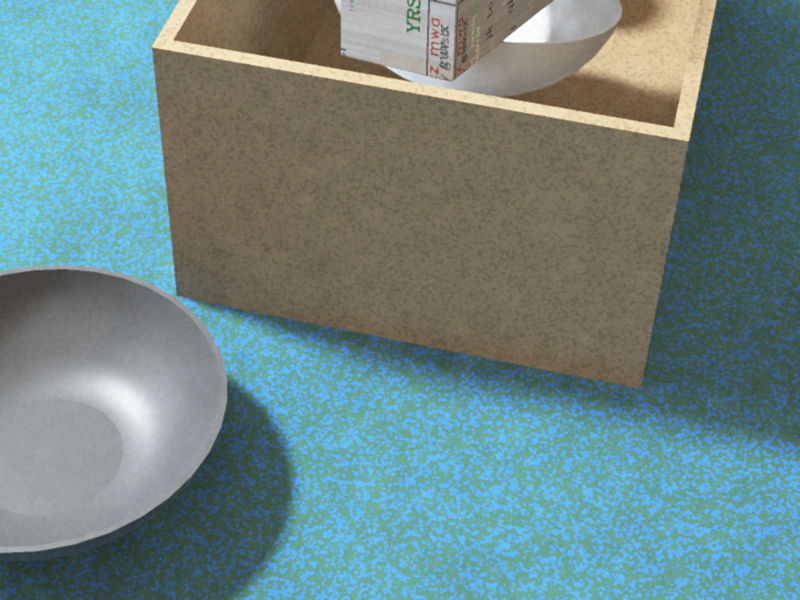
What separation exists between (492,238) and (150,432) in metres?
0.199

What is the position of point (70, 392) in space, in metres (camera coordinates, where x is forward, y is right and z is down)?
(0.853, -0.172, 0.048)

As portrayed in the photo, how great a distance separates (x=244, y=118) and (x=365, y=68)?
0.861ft

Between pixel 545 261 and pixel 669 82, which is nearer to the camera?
pixel 545 261

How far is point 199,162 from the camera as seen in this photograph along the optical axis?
2.744 ft

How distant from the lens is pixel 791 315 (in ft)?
2.996

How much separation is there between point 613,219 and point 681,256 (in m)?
0.162

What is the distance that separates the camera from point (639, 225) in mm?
793

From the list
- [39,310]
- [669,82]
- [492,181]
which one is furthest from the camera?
[669,82]

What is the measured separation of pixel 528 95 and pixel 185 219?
27.6cm

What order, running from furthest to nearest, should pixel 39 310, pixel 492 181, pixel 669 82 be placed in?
1. pixel 669 82
2. pixel 39 310
3. pixel 492 181

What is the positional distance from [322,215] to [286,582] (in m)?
0.189

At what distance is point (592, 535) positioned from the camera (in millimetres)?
802

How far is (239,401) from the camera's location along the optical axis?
0.858 m

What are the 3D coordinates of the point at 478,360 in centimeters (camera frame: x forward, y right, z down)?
(88.3, 4.2, 3.3)

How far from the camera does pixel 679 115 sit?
76.4 cm

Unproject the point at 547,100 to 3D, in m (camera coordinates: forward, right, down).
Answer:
(1.039, 0.094, -0.127)

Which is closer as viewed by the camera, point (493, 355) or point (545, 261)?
point (545, 261)

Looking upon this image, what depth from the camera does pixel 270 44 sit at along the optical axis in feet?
3.195

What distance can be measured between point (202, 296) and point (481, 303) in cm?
16.0

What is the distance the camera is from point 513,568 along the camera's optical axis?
787mm

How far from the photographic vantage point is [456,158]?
0.792m
